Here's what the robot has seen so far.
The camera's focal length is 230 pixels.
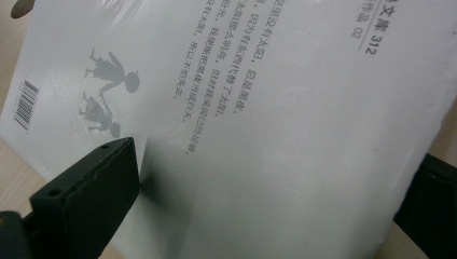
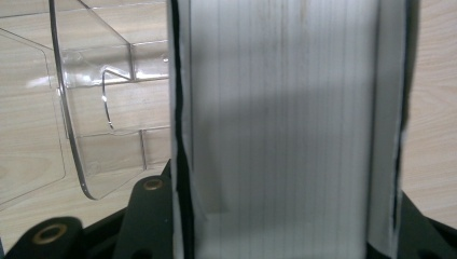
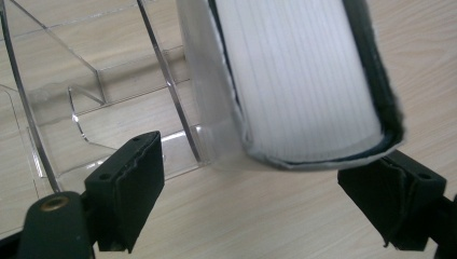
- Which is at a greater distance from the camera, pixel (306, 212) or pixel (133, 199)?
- pixel (306, 212)
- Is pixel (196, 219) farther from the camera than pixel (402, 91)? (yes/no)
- no
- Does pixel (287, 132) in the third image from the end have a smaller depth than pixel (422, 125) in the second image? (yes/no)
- yes
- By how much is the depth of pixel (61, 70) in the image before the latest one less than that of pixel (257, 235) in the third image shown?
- 11.1 cm
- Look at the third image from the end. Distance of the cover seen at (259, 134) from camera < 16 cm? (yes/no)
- yes
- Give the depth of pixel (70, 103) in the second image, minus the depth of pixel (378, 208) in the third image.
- 18.3 cm
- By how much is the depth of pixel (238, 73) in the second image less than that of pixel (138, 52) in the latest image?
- 21.5 cm
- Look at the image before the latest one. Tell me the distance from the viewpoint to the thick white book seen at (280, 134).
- approximately 5.8 cm
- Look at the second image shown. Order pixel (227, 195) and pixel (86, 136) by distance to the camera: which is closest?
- pixel (227, 195)
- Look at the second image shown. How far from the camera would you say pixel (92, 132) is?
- approximately 26.2 cm
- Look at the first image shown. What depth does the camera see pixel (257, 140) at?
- approximately 7.8 cm
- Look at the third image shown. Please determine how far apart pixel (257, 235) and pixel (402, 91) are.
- approximately 25.6 cm
